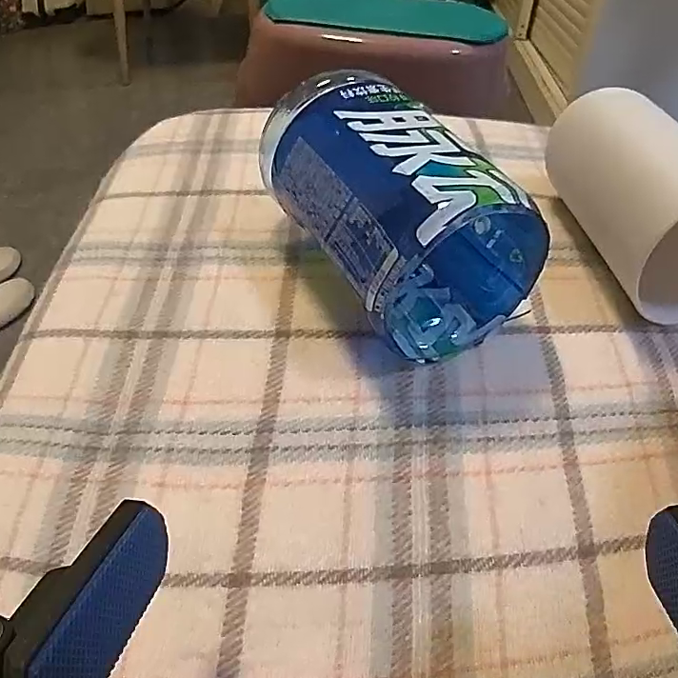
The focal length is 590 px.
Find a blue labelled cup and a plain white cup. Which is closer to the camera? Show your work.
Blue labelled cup: pixel (402, 214), depth ~ 16.7 cm
Plain white cup: pixel (656, 205), depth ~ 20.2 cm
Compare the depths: 16.7 < 20.2
Closer: blue labelled cup
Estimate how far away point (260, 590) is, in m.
0.14
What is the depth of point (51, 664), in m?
0.06
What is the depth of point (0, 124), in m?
1.33
